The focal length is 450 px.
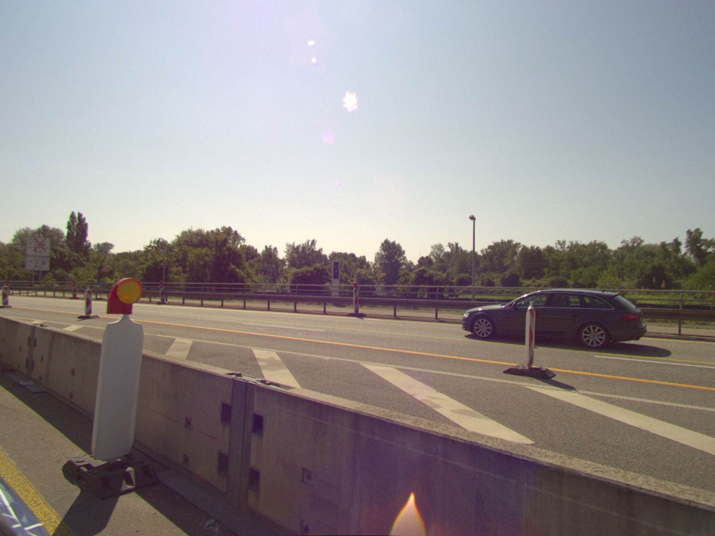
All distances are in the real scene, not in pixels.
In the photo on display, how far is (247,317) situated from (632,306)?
1442 centimetres

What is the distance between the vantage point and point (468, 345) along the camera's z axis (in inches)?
455

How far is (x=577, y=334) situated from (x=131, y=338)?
12.4 metres

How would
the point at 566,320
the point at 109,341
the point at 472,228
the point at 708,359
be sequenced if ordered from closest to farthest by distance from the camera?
the point at 708,359 → the point at 566,320 → the point at 109,341 → the point at 472,228

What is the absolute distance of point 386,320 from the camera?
1788 cm

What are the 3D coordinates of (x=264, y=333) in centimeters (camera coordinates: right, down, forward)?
(-294, 201, 1400)

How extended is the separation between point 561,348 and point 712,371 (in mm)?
3075

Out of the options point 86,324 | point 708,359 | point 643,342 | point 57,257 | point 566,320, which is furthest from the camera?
point 57,257

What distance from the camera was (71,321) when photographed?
17993 millimetres

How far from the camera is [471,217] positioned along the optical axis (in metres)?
21.8

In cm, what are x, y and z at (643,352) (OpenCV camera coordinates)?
(662, 189, 1045)

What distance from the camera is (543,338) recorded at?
12.1m

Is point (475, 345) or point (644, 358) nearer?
point (644, 358)

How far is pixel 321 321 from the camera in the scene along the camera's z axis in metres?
18.0

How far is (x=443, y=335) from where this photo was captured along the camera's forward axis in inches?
536

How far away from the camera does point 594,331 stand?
11038 mm

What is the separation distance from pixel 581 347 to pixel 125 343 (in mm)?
12005

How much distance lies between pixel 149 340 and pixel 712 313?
627 inches

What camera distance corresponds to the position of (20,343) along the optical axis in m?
7.44

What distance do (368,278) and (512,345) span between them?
51.3ft

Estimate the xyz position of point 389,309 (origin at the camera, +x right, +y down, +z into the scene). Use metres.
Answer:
(1.62, 2.07, 22.74)

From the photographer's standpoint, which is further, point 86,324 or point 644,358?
point 86,324

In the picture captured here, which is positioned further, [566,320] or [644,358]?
[566,320]
